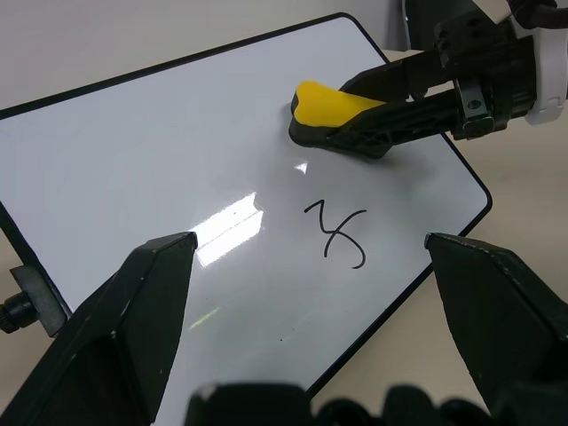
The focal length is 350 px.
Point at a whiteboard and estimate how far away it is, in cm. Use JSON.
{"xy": [180, 148], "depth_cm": 19.2}
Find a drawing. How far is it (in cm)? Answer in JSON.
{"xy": [320, 203], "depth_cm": 21.1}
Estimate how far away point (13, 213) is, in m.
0.15
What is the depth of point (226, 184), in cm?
19.4
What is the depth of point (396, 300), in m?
0.20
